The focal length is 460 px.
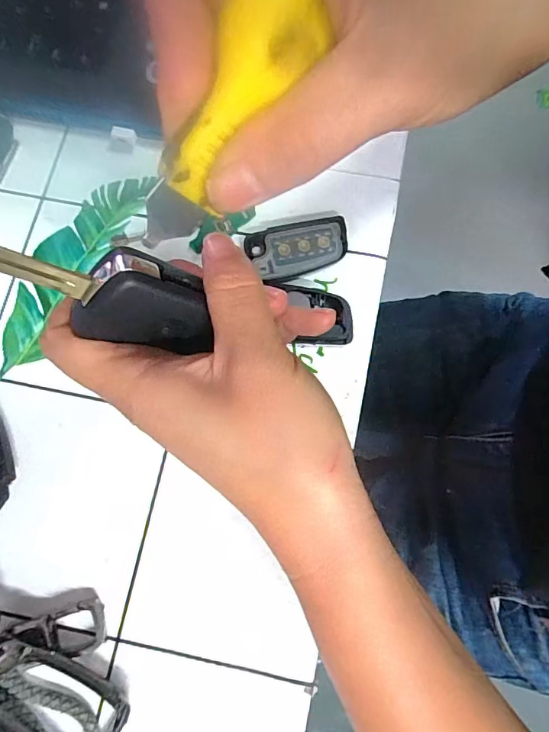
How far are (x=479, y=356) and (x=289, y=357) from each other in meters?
0.29

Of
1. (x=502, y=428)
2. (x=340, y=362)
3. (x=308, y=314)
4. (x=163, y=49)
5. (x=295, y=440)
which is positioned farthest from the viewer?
(x=502, y=428)

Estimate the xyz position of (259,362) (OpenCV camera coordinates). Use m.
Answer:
(-0.004, -0.001, 0.140)

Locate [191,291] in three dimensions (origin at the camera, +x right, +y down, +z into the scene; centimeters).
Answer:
(-2.7, -2.4, 14.9)

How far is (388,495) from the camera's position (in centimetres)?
41.1

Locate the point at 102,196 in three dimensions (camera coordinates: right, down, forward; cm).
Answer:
(-11.0, -10.9, 30.1)

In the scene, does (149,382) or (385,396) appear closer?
(149,382)

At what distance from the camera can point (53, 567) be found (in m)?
0.25

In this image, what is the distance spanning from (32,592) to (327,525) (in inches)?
7.76

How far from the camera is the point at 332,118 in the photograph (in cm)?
11.2

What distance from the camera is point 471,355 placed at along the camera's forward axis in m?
0.39

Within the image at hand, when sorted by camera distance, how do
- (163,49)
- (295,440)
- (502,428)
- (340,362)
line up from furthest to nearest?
(502,428), (340,362), (295,440), (163,49)

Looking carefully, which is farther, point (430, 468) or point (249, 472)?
point (430, 468)

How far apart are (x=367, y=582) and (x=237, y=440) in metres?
0.06

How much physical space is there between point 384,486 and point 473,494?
9.5 centimetres

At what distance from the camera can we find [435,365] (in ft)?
1.30

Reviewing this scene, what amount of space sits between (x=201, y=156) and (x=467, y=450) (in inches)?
11.69

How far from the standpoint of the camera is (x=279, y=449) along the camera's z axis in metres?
0.14

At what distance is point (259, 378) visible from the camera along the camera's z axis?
13.9cm

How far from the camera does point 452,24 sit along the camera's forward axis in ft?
0.35

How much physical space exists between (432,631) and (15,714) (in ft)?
0.70

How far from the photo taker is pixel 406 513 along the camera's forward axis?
0.39 metres

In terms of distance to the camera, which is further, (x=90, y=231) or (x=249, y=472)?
(x=90, y=231)
